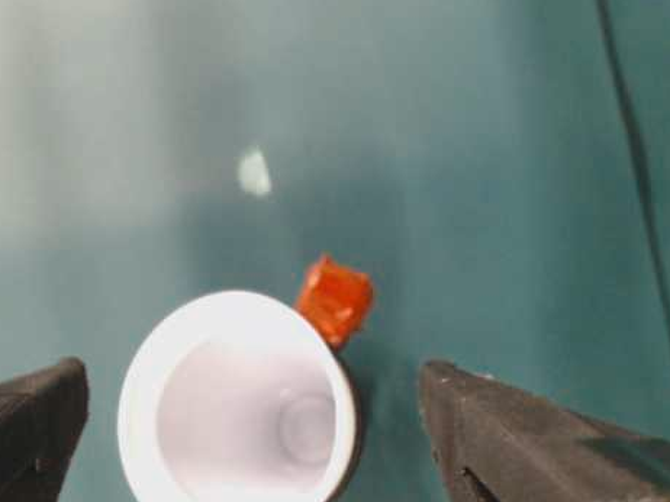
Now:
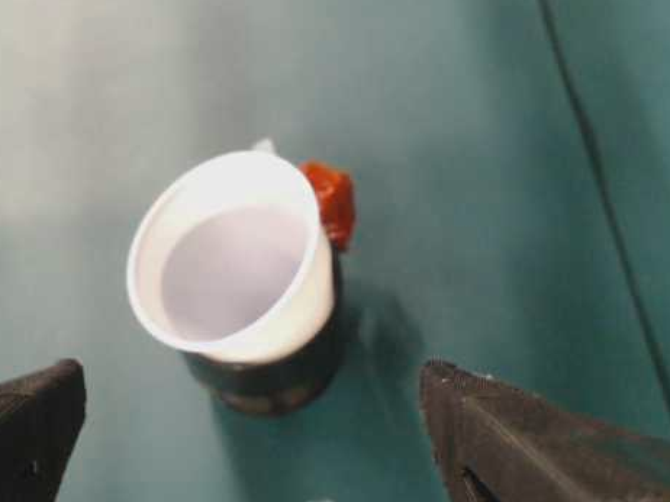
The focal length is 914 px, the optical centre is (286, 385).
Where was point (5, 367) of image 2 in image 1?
out of view
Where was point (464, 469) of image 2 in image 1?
on the gripper
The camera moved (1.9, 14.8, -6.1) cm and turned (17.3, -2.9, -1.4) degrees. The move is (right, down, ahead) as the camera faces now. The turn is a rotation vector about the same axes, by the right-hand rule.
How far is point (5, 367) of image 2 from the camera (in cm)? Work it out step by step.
Same point in image 1: out of view, so can't triangulate
Depth by eye ~ 41.5 cm
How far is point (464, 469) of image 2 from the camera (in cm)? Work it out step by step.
Same point in image 1: it moves with the camera, so can't triangulate
Depth by eye ~ 10.7 cm
